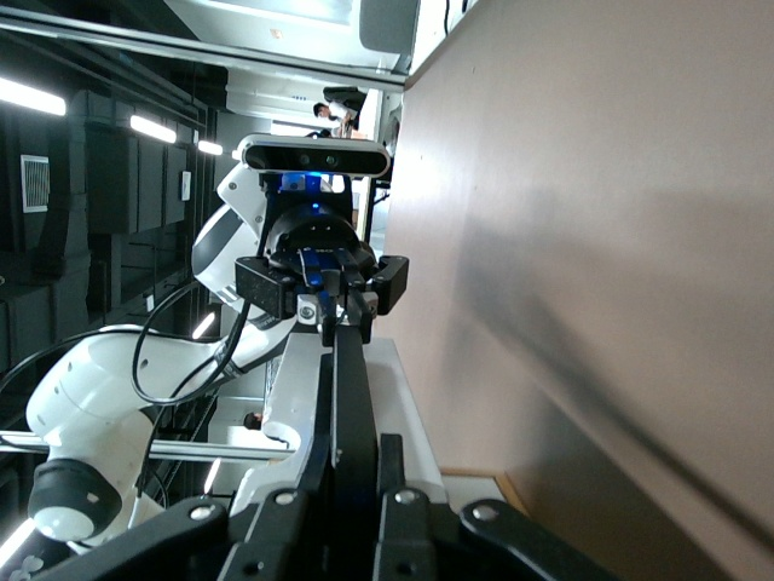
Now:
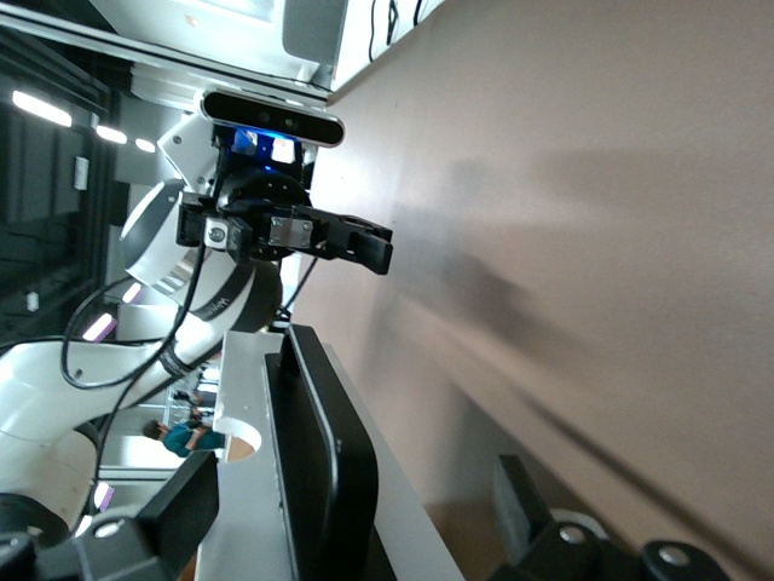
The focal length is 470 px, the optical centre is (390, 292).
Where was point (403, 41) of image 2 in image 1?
[478, 6]
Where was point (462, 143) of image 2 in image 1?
[544, 89]
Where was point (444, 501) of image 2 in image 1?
[535, 462]
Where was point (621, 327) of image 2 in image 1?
[735, 241]
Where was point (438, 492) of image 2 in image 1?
[528, 453]
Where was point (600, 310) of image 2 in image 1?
[709, 228]
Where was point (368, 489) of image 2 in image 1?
moved
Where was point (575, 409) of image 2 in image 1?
[681, 342]
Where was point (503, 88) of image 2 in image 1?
[588, 19]
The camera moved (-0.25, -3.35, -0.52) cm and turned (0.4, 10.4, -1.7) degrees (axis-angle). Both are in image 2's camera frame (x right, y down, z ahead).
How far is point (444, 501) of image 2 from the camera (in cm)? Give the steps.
Match in image 1: (535, 462)
Lens distortion: small
Without the rotation = (535, 462) rotated by (-0.4, -10.4, 1.7) degrees = (441, 462)
Shift in y = 462 - 501 = -39 px
Pixels from centre = 462 - 292 = 170 px
Depth = (focal length · move down - pixels from centre · move ahead) / shift = (470 · (-3.35) - 170 · (-0.52)) / (-39) = (-1574.5 - (-88.4)) / (-39) = -1486.1 / (-39) = 38.1 cm
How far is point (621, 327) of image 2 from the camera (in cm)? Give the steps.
Match in image 1: (735, 241)
Lens distortion: small
Without the rotation = (735, 241) rotated by (-0.4, -10.4, 1.7) degrees = (619, 257)
Shift in y = 257 - 327 = -70 px
Pixels from centre = 257 - 292 = -35 px
Depth = (focal length · move down - pixels from centre · move ahead) / shift = (470 · (-3.35) - (-35) · (-0.52)) / (-70) = (-1574.5 - 18.2) / (-70) = -1592.7 / (-70) = 22.8 cm
